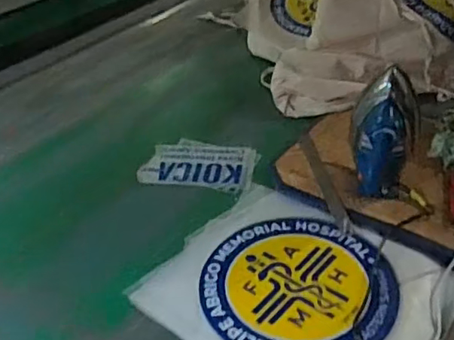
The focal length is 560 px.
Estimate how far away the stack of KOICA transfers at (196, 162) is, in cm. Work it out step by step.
Edge pixels: (136, 170), (251, 182)
True size across the line of sight ≈ 23.9 cm
Size in the image = √((251 - 136)² + (182 - 170)²) = 116 px
Depth = focal length × true size / size in the image = 560 × 23.9 / 116 = 115.4 cm
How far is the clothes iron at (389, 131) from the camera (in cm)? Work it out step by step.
Edge pixels: (401, 69), (362, 195)
True size across the line of sight ≈ 22.3 cm
Size in the image = √((401 - 362)² + (195 - 69)²) = 132 px
Depth = focal length × true size / size in the image = 560 × 22.3 / 132 = 94.6 cm
